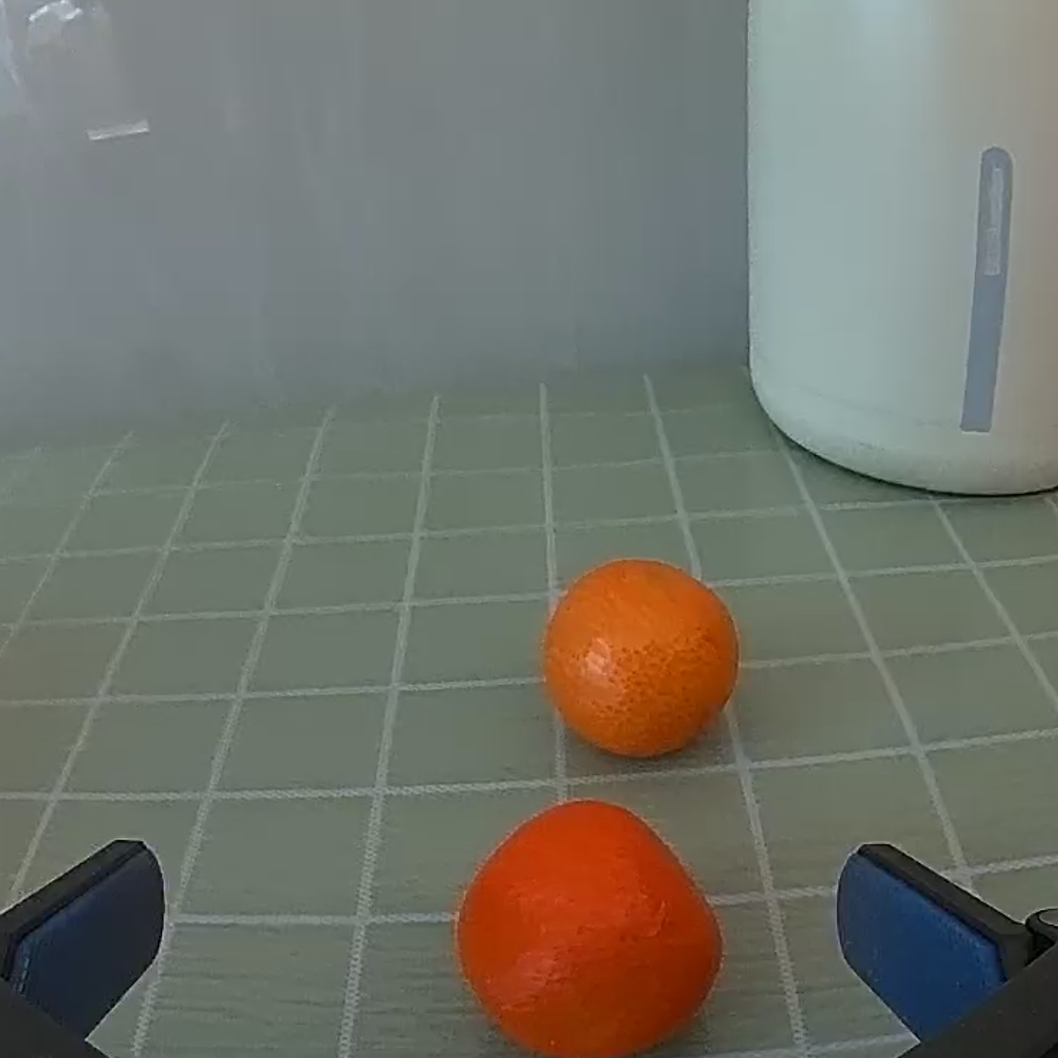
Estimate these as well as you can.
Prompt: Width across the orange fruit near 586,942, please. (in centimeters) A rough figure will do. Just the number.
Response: 4

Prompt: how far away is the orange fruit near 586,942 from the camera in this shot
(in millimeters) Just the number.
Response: 144

